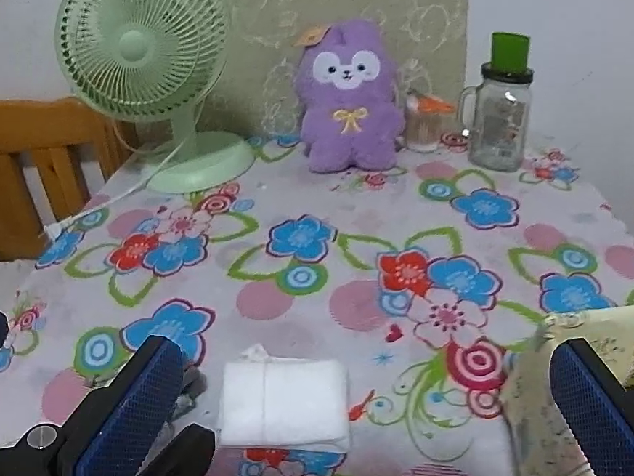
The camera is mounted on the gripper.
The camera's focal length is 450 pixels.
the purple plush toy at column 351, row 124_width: 5 inches
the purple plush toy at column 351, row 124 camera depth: 23 inches
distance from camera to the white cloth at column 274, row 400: 11 inches
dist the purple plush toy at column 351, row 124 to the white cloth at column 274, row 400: 15 inches
